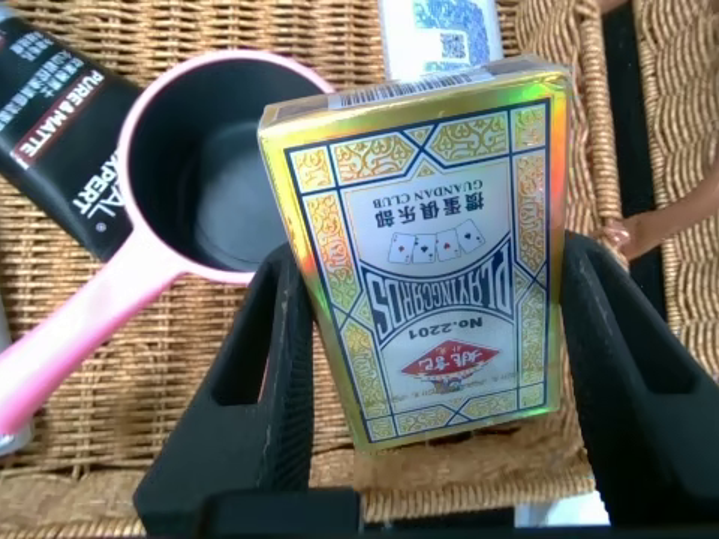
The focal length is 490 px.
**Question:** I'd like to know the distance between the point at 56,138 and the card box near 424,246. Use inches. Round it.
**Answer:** 7

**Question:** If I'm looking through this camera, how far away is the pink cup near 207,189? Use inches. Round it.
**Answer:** 9

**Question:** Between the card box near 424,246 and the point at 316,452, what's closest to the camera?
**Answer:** card box near 424,246

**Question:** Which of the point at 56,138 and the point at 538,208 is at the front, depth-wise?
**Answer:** point at 538,208

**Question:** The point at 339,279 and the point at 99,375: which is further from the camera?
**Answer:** point at 99,375

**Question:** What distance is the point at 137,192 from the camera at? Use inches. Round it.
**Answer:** 7

